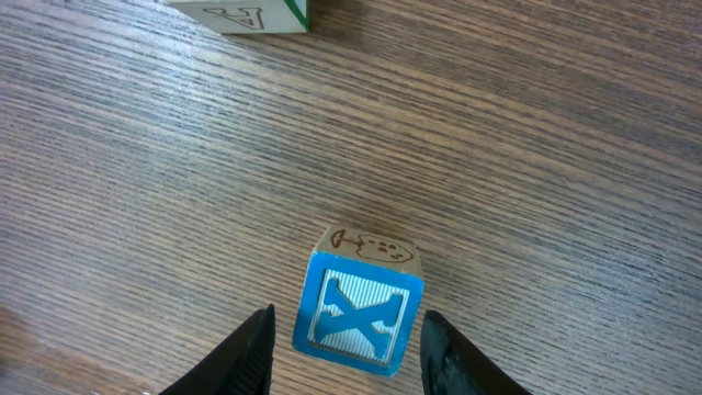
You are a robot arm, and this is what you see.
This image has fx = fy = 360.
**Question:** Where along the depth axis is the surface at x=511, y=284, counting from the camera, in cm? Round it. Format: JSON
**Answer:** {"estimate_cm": 12}

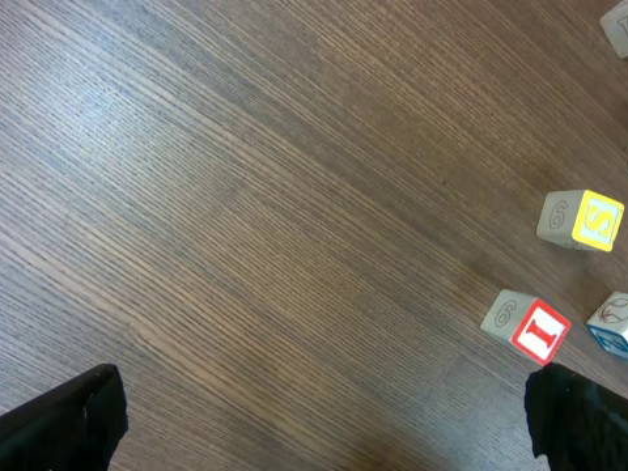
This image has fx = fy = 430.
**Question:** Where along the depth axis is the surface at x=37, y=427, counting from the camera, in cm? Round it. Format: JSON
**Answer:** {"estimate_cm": 7}

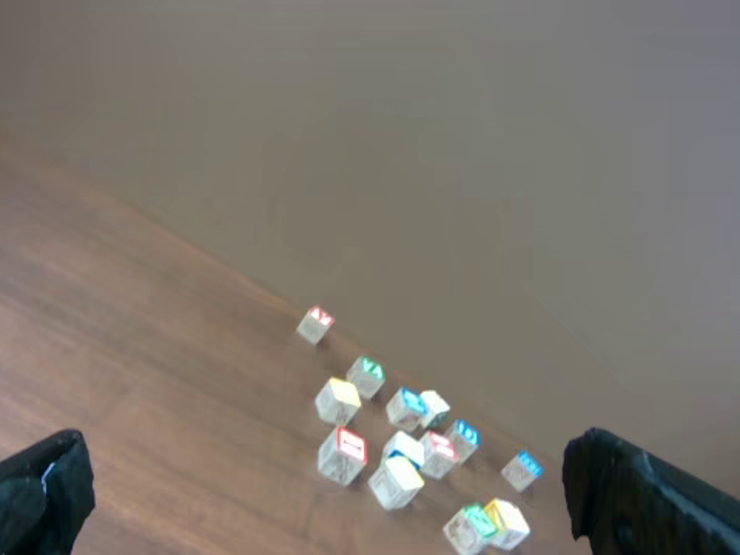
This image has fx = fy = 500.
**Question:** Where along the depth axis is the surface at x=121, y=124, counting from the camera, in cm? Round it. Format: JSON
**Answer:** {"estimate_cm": 57}

